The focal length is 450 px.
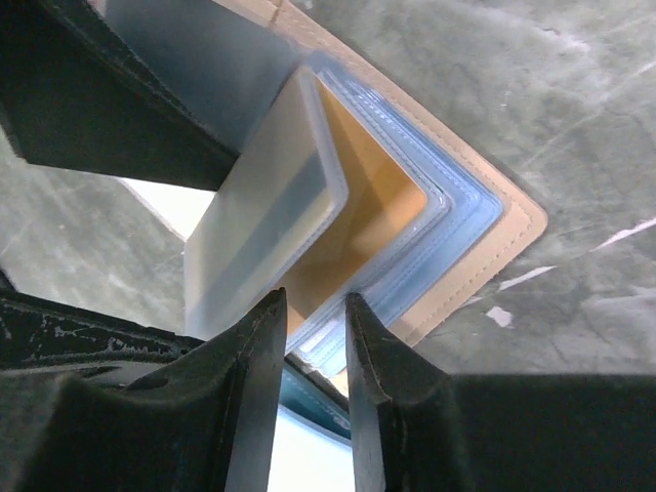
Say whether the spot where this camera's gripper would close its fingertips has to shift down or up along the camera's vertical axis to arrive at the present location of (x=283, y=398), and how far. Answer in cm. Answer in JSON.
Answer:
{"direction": "down", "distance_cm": 4.3}

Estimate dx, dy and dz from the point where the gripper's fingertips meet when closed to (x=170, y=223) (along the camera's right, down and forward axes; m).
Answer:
(-0.064, -0.028, 0.046)

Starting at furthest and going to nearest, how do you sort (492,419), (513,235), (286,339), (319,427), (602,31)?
(319,427)
(286,339)
(513,235)
(602,31)
(492,419)

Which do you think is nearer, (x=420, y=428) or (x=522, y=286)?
(x=420, y=428)

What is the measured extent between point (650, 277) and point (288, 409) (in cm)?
13.2

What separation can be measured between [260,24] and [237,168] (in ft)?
0.15

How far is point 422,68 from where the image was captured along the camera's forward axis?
4.98 inches

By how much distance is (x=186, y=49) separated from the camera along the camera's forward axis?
0.16 m

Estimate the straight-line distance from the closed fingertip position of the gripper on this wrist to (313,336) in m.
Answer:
0.02

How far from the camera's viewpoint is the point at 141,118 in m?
0.13

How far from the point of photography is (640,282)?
0.12 meters

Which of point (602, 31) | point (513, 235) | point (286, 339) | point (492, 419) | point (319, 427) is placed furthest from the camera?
point (319, 427)

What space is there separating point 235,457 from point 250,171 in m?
0.09

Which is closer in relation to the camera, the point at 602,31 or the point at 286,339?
the point at 602,31

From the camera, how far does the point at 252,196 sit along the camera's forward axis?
5.43 inches

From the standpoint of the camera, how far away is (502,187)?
0.13 metres

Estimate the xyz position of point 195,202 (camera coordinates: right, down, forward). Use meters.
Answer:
(-0.055, -0.018, 0.184)

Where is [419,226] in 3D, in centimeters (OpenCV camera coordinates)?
(2.5, -0.6, 12.3)

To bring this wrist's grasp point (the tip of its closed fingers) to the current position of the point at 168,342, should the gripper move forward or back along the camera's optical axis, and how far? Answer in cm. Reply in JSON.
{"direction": "back", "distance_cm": 4.5}

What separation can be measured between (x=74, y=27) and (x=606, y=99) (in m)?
0.13

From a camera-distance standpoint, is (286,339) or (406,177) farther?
(286,339)

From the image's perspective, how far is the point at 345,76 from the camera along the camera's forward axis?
0.14m

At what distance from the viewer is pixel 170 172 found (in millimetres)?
154

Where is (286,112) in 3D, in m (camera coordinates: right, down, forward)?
(-0.012, -0.040, 0.132)

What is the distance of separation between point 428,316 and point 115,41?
0.13 m

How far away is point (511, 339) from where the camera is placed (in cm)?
14.3

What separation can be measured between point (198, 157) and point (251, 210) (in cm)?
3.0
